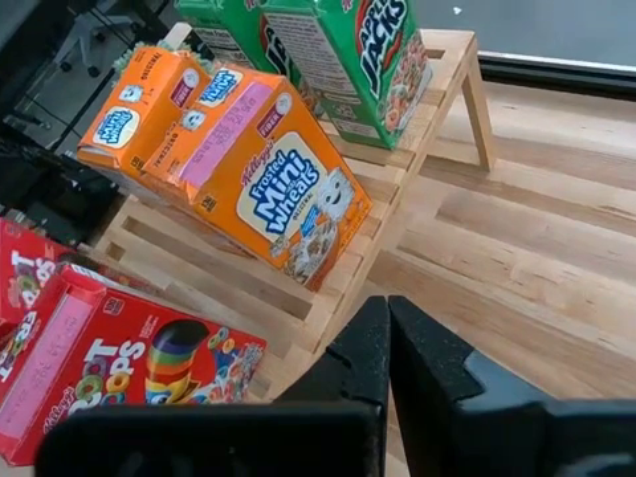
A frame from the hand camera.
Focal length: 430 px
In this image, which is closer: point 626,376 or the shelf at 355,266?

The shelf at 355,266 is closer to the camera.

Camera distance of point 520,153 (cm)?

Point 520,153 sits about 44cm away.

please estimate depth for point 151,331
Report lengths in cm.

Around 20cm.

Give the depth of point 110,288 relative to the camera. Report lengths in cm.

I'd say 18cm.

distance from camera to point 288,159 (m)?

I'd say 0.21m.

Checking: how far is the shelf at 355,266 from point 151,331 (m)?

I'd say 0.13m.

